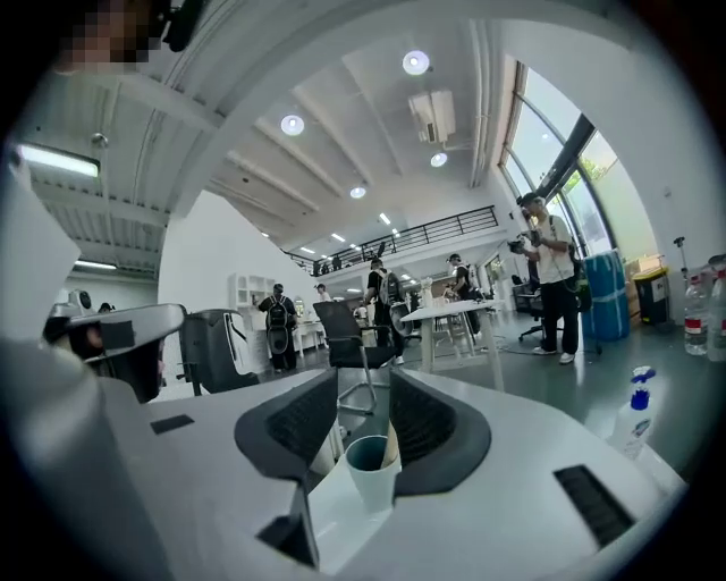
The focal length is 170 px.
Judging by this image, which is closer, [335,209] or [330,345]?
[330,345]

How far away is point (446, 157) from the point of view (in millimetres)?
3917

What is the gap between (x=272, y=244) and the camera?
155.16 inches

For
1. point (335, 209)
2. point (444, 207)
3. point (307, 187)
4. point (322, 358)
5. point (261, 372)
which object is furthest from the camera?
point (335, 209)

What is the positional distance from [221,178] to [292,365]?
6.316 m

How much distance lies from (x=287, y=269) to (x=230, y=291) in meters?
1.685

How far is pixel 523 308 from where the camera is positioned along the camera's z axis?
3.577 metres

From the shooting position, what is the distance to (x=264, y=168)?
15.031 feet

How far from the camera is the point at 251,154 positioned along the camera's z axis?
3.921 metres

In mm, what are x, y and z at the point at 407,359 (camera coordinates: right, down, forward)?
(656, 1077, 2411)

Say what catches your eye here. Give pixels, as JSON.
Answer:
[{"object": "cup", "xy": [372, 465]}]

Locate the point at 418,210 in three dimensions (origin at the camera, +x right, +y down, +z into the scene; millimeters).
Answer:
(1901, -2697, 5589)

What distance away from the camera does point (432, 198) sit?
5.326 metres

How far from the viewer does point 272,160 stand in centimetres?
439.6

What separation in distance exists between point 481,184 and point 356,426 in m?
6.980

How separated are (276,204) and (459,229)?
703.5cm

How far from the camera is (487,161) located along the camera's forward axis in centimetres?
369.6

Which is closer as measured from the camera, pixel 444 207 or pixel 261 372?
pixel 261 372
